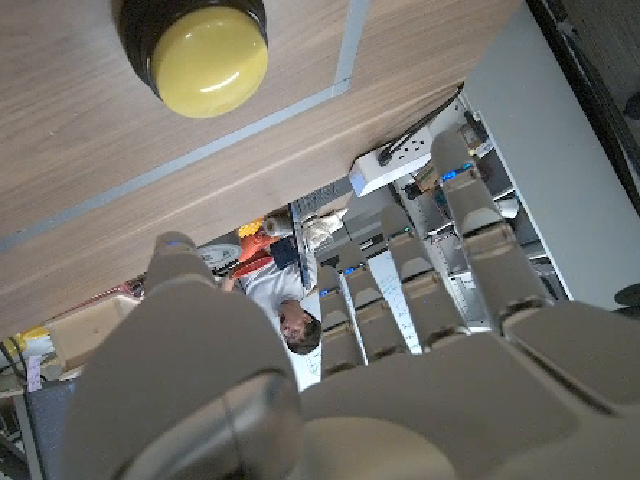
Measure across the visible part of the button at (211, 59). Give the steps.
Physical span ~ 8.0 cm
Edge pixels: (129, 59), (267, 59)
Span in pixels = 267 - 129 = 138 px
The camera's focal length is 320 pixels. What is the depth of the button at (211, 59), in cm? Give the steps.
Distance = focal length * physical span / span in pixels = 320 * 8.0 / 138 = 18.6 cm
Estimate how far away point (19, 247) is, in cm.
32.2
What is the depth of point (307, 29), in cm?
24.1
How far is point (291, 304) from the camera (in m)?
1.812
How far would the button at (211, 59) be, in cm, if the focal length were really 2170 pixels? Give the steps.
Distance = focal length * physical span / span in pixels = 2170 * 8.0 / 138 = 125.8 cm
